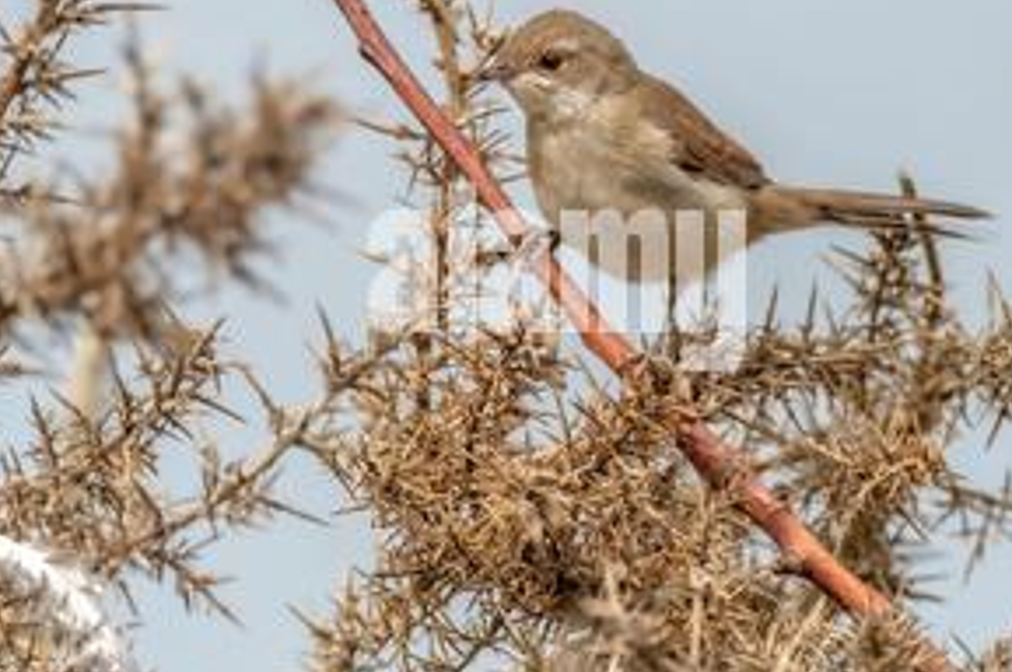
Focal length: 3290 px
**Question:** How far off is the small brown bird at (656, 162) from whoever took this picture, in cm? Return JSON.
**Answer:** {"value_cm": 87.8}

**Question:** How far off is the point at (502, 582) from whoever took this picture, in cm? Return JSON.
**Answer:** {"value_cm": 50.4}

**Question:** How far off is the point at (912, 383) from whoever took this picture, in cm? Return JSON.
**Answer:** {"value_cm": 52.4}

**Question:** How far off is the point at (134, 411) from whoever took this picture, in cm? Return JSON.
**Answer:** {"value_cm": 49.3}

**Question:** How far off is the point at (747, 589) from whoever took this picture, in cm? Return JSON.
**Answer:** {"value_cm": 49.2}

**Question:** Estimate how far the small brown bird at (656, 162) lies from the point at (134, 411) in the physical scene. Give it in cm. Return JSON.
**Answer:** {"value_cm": 39.9}

